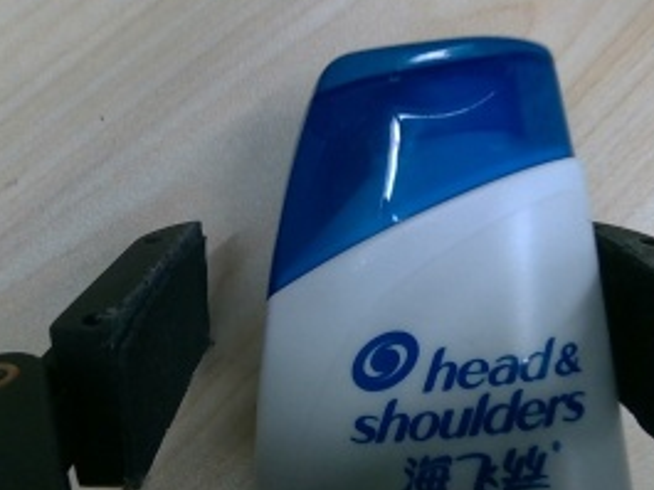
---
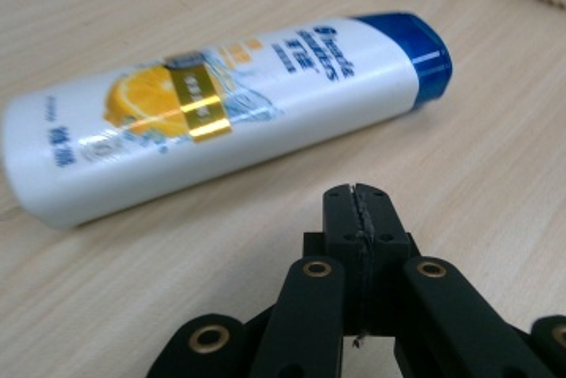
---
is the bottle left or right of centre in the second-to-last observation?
right
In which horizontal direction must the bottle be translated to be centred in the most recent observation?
right
